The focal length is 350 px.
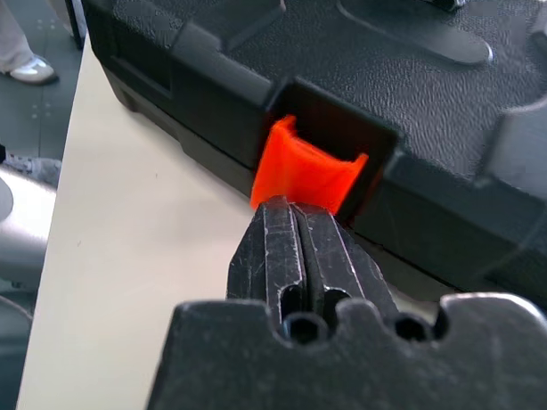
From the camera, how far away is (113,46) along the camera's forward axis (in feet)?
0.475

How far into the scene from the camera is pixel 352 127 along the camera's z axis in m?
0.105

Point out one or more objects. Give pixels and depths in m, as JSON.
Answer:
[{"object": "latch", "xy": [306, 168], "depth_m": 0.109}]

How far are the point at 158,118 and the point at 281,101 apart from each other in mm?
87

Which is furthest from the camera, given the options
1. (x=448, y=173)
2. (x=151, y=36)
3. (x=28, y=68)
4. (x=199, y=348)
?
(x=28, y=68)

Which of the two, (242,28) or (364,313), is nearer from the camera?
(364,313)

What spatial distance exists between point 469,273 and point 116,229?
14.2cm

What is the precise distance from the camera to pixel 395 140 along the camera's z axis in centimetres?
9.9

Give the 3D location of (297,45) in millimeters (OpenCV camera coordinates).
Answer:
(8, -54, 118)

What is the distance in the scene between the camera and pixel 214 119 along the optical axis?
131mm

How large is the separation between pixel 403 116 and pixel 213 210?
0.324ft

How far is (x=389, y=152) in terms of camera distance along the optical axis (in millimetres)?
100

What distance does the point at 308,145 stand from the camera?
0.110 metres

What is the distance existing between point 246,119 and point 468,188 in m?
0.069

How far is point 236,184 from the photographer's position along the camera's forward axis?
164 millimetres

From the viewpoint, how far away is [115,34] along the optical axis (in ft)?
0.451

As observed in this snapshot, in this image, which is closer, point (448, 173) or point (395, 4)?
point (448, 173)

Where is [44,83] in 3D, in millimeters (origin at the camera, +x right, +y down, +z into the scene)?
(-687, -366, 1027)
